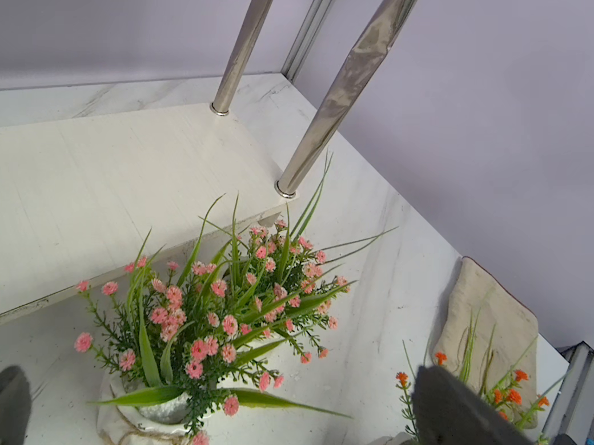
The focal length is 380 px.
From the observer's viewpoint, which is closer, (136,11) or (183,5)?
(136,11)

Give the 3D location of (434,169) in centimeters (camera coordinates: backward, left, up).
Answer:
(-79.3, -25.7, 10.0)

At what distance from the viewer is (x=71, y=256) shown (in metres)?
0.320

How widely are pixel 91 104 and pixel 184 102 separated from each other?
0.536 feet

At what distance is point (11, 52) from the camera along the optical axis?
0.462 m

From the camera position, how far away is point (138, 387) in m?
0.252

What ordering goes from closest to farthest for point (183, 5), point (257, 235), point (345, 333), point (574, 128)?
point (257, 235) → point (345, 333) → point (183, 5) → point (574, 128)

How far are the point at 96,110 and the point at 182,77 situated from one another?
237 millimetres

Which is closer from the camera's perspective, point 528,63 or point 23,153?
point 23,153

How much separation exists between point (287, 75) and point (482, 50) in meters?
0.421

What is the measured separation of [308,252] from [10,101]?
461mm

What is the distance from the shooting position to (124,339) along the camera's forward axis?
237 mm

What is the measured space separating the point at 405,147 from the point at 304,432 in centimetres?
56.2

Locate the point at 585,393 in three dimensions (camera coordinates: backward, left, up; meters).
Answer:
(-0.667, -0.400, -0.221)

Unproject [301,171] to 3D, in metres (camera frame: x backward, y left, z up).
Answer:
(-0.489, -0.002, 0.062)

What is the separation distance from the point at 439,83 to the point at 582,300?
39.7 cm

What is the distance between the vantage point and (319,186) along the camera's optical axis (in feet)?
2.154

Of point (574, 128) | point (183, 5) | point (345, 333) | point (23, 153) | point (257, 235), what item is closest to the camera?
point (257, 235)

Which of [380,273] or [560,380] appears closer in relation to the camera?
[380,273]

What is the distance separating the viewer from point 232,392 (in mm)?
257

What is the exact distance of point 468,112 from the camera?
0.722 meters

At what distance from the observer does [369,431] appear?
17.72 inches

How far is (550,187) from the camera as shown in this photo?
69.0 cm
